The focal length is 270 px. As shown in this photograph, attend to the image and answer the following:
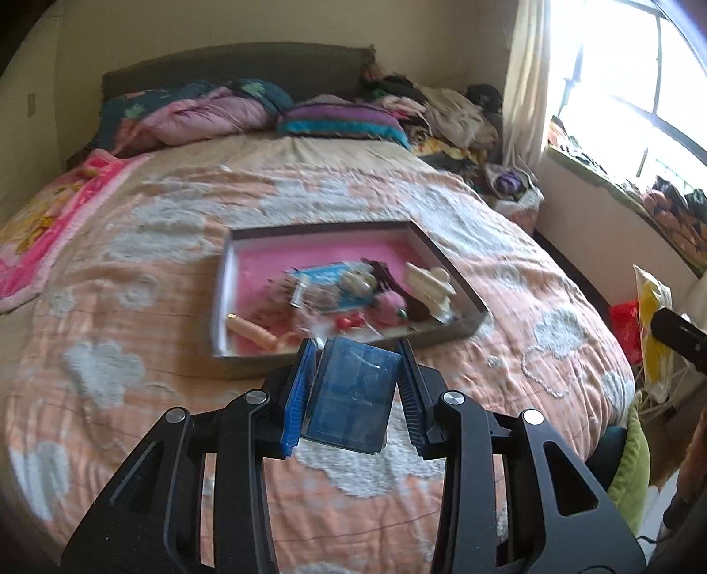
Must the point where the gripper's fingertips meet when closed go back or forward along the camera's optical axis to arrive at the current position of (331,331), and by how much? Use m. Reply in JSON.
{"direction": "forward", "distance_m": 0.147}

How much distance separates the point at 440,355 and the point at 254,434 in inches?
10.32

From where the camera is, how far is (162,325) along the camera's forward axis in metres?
0.263

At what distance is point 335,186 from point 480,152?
150.8 cm

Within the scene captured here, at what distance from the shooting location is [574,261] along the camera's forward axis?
132.1cm

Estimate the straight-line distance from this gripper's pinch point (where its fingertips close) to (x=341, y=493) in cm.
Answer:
14.5

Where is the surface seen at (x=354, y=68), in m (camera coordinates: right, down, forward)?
(0.013, -1.593, 1.576)

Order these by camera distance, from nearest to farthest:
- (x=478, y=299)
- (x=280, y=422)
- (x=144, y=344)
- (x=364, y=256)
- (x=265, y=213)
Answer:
1. (x=280, y=422)
2. (x=144, y=344)
3. (x=478, y=299)
4. (x=364, y=256)
5. (x=265, y=213)

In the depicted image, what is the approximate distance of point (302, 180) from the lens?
0.638m

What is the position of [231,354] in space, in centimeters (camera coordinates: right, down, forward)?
(-12.6, 7.6, 25.5)

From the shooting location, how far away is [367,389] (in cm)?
9.8

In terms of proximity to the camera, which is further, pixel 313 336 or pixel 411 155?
pixel 411 155

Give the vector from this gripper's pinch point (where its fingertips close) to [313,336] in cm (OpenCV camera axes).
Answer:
(-3.9, 2.1, 14.0)

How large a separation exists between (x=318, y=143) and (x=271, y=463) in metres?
1.089

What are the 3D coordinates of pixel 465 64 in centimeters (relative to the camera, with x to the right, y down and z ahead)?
(98.0, -189.3, 165.9)

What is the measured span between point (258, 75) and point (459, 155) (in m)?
1.518

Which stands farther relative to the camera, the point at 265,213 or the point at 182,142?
the point at 182,142

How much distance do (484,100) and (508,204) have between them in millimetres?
994

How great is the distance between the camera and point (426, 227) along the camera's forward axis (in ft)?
1.712

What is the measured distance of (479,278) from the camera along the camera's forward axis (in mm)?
406

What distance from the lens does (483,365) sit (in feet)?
0.928

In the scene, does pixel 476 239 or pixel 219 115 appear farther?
pixel 219 115

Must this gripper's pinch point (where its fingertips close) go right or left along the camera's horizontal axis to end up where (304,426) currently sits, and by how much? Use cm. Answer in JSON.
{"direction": "left", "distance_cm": 1.7}

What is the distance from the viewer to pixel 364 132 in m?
1.116

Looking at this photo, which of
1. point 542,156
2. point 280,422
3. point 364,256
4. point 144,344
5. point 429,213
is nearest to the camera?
point 280,422

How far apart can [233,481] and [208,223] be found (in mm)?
475

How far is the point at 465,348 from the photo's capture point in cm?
29.9
